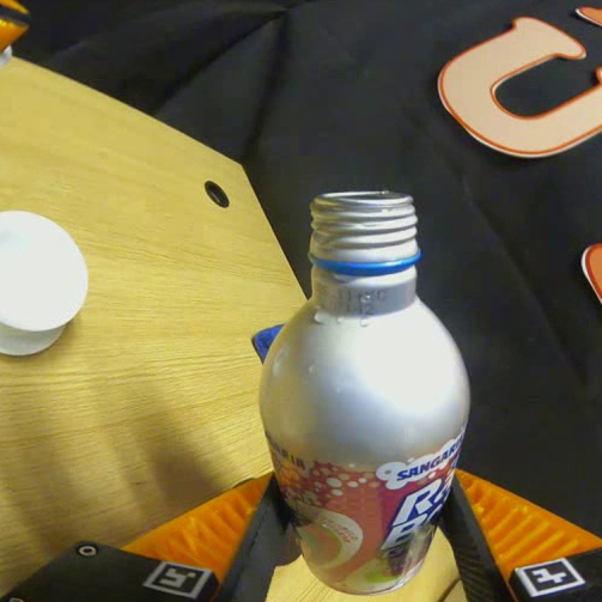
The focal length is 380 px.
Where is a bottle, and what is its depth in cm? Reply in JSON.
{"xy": [364, 378], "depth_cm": 8.8}
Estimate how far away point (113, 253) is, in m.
0.343
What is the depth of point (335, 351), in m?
0.091
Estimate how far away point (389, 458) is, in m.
0.089
